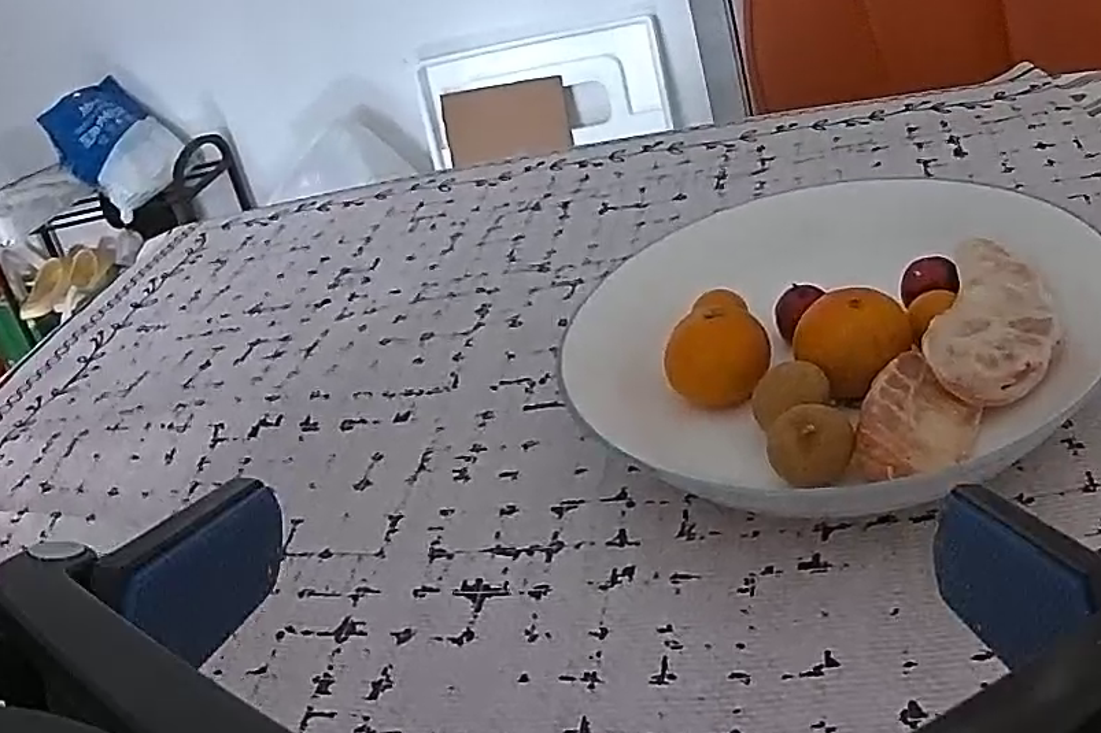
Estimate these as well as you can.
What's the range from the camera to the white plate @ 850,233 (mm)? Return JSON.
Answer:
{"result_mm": 425}
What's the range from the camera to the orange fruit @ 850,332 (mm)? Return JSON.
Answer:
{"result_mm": 339}
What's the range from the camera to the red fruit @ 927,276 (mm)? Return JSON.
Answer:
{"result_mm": 375}
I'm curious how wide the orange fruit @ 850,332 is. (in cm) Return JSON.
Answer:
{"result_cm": 3.5}
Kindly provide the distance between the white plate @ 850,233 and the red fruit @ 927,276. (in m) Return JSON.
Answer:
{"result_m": 0.056}
